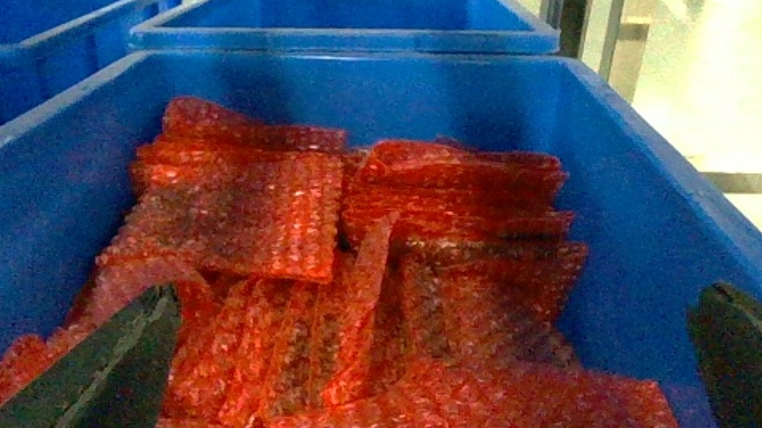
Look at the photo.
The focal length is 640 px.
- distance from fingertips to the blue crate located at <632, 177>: 267 millimetres
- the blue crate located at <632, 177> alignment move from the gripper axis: 124 millimetres right; 108 millimetres down
